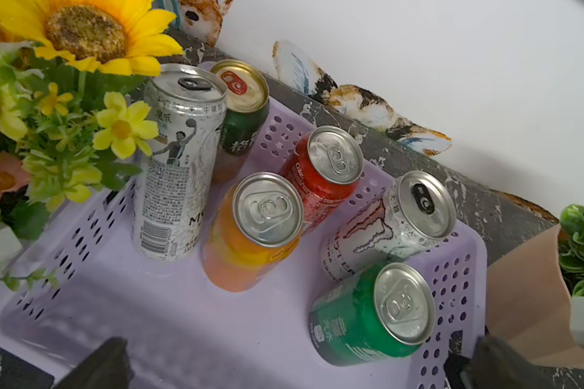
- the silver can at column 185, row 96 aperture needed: 2.0in
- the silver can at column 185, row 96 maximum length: 6.3in
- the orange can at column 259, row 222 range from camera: 10.1in
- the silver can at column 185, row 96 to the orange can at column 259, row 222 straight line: 3.8in
